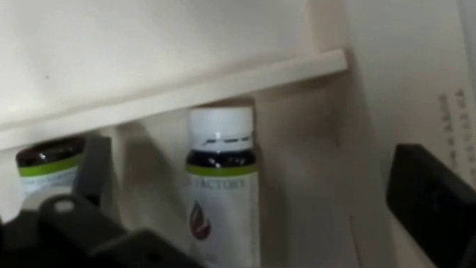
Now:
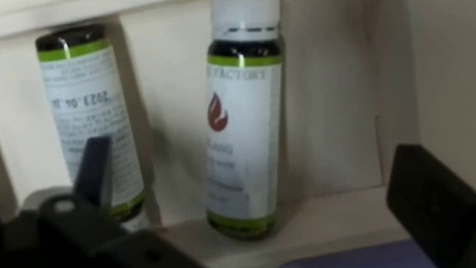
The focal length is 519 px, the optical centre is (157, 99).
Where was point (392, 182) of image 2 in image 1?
on the gripper
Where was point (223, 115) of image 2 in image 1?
[205, 224]
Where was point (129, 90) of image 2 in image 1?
hidden
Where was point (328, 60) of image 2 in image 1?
[301, 166]
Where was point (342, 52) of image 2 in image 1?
[314, 159]
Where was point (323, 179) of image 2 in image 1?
out of view
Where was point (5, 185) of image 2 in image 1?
out of view
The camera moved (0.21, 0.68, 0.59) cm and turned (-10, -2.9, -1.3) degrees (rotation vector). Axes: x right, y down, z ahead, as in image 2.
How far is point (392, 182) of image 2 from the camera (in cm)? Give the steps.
In image 1: it moves with the camera, so can't triangulate
Estimated depth: about 15.9 cm
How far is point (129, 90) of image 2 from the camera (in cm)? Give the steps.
In image 1: hidden, so can't triangulate
Estimated depth: about 18.3 cm
